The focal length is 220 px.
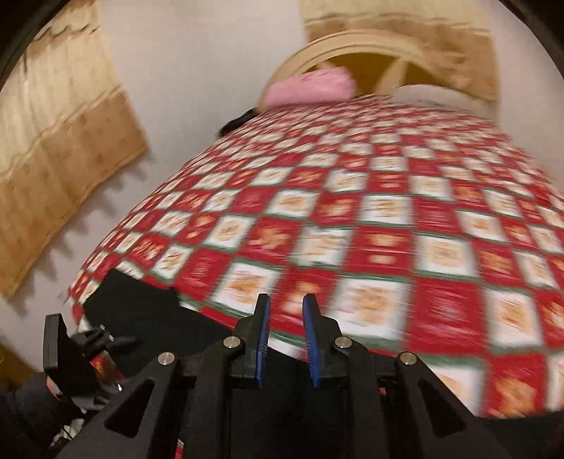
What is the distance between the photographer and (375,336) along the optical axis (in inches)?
6.87

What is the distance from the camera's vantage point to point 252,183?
1.547 feet

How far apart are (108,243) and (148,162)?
115.3 cm

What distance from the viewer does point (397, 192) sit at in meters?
0.327

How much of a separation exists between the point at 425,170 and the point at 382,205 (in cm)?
17.3

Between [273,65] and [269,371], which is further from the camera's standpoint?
[273,65]

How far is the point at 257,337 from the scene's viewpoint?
81 millimetres

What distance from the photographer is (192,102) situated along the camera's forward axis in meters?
1.539

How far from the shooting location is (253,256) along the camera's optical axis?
30.0 centimetres

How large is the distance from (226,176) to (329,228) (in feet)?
1.204

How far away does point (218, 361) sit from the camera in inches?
2.56

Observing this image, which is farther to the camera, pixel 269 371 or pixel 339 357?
pixel 269 371

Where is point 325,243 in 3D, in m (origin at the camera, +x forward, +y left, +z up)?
(0.284, -0.053, 0.000)

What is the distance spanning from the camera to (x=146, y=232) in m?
0.460

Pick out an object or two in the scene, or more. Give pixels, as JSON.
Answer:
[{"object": "pants", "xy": [140, 303]}]

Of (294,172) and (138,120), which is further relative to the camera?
(138,120)

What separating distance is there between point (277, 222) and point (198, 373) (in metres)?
0.294

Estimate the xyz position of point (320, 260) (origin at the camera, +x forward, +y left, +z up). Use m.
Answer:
(0.263, -0.043, -0.021)
